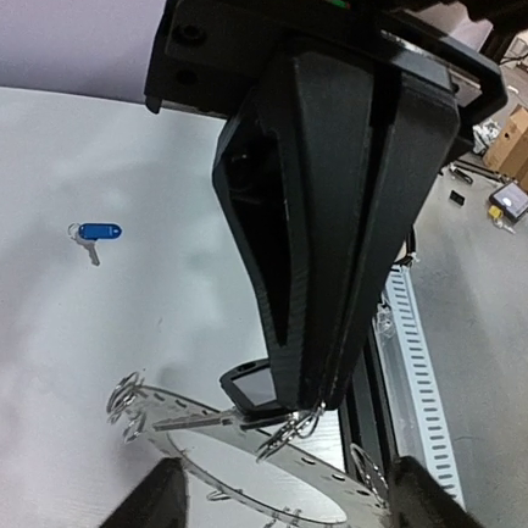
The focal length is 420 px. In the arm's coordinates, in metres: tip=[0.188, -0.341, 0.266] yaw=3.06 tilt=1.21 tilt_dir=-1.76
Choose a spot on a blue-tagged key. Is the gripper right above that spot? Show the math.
Blue-tagged key: at (90, 231)
Spot straight below the gripper: below the picture
Error right in the picture: about -0.152 m
Error up in the picture: about 0.302 m
Picture right, in the arm's axes = (cos(yaw), sin(yaw)) = (cos(3.06), sin(3.06)) = (-0.997, 0.082)
Picture up, in the arm's axes = (-sin(yaw), cos(yaw)) = (-0.082, -0.997)
Move = error right * picture right + error up * picture up = -0.152 * (-0.997, 0.082) + 0.302 * (-0.082, -0.997) = (0.127, -0.314) m
Target = tip + move = (0.188, -0.341) + (0.127, -0.314) = (0.315, -0.655) m
Distance to move = sqrt(0.127^2 + (-0.314)^2) = 0.339 m
Lined up (within 0.02 m)? 0.339 >= 0.02, so no
